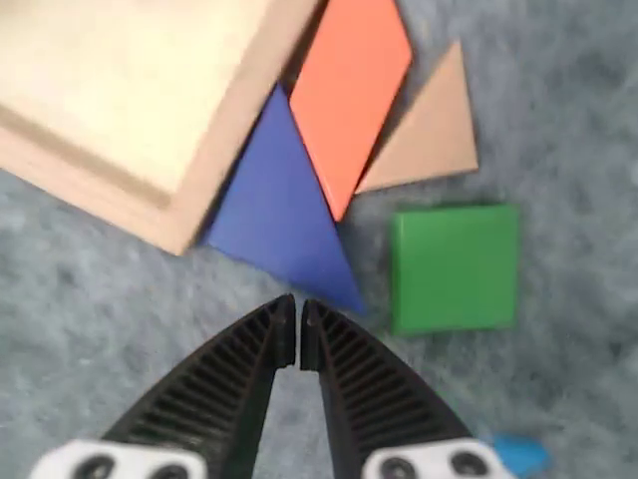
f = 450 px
> am i right that the blue triangle at (274, 215) is further from camera than the point at (402, 408)
Write 1 for yes and 0 for no.
1
> the depth at the wooden tray at (129, 170)? Roughly is fine. Say it as you would aloud.
twelve centimetres
> Please tell me the depth of the point at (116, 401) as seen from the camera. Roughly is fine. Say it as you would aloud.
fourteen centimetres
> What's the distance to the point at (220, 154) from the camera position? Roughly is fine. Say it as you would aloud.
twelve centimetres
> How far is the point at (46, 347) from me, looking through this camera? Roughly is fine. Say it as you would aloud.
fourteen centimetres
